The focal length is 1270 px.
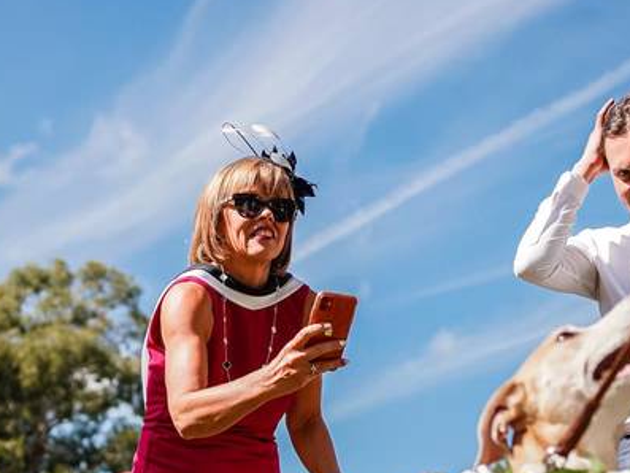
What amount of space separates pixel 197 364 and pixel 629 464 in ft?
4.89

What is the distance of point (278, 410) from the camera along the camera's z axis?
13.7 feet

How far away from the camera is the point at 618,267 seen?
4.70 meters

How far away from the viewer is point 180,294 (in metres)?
4.18

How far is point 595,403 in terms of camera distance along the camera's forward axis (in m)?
3.40

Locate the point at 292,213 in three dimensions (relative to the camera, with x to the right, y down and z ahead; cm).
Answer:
(-8, -8, 449)

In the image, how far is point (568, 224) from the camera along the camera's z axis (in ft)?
15.4

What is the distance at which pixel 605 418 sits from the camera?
3.69 metres

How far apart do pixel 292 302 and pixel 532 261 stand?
951 millimetres

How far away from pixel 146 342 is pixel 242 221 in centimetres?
53

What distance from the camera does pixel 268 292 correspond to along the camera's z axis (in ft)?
14.3

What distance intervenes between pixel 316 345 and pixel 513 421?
2.08 ft

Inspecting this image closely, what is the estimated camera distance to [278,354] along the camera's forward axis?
4.06 meters

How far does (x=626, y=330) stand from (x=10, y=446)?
29.9 m

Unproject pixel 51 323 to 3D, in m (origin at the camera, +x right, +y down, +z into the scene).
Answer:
(-7.27, 2.41, 35.44)

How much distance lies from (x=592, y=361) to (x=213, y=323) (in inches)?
49.3

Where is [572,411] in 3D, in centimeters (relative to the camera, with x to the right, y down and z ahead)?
(75, 51, 366)

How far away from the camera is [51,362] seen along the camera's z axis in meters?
33.5
